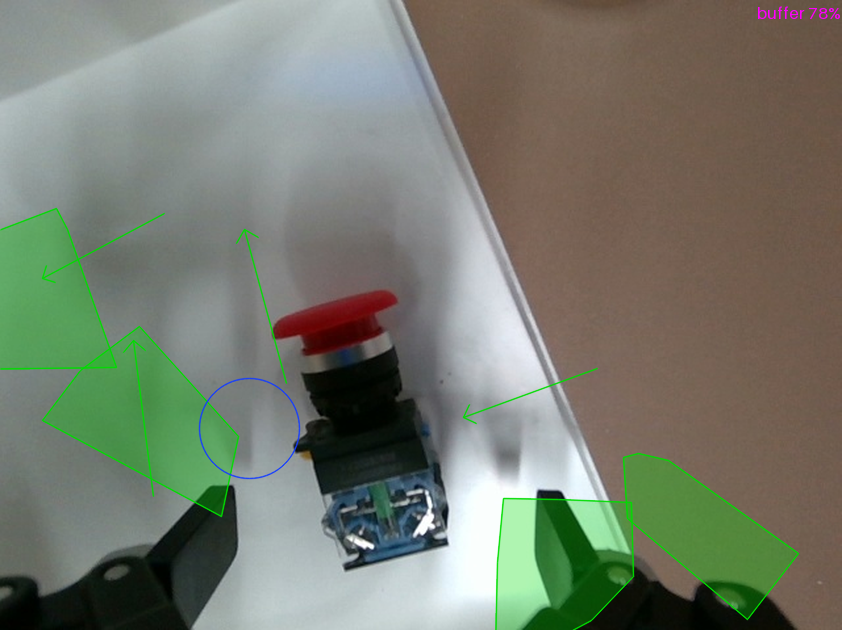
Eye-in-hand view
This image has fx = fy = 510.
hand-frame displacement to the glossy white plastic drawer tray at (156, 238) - left: 8.6 centimetres, up: 8.6 centimetres, forward: 3.2 centimetres
